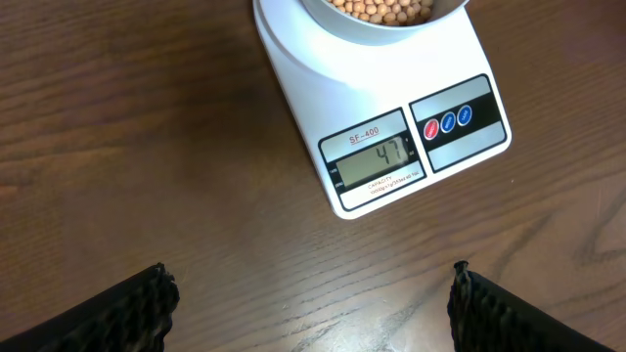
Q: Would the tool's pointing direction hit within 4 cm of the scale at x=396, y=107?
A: No
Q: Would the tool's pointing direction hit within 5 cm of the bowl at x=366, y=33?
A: No
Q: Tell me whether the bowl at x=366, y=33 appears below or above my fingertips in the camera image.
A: Above
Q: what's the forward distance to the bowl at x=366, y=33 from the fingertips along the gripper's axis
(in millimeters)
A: 119 mm
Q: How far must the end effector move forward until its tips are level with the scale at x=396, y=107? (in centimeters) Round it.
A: 16 cm
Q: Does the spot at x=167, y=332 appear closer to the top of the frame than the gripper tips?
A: No
